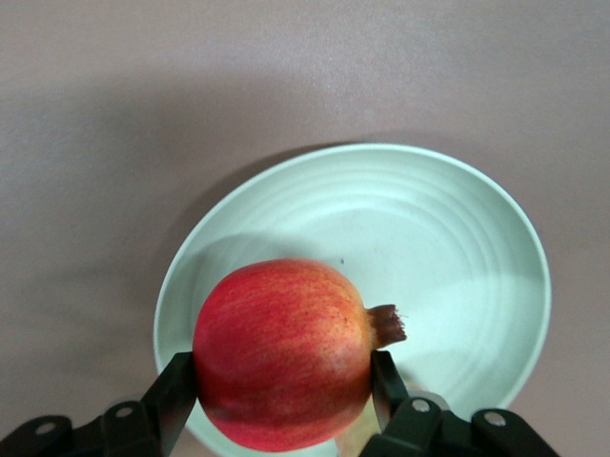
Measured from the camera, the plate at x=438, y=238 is 0.213 metres away.
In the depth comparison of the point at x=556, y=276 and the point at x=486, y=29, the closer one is the point at x=486, y=29.
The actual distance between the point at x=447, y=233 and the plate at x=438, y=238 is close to 0.005 metres.
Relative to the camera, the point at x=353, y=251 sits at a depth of 0.212 metres.
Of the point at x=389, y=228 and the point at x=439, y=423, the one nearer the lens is the point at x=439, y=423.
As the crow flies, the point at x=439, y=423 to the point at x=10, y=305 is 0.231 metres.
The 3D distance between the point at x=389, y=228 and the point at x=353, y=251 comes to 0.024 metres.
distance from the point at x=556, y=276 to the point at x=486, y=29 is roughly 0.160 metres
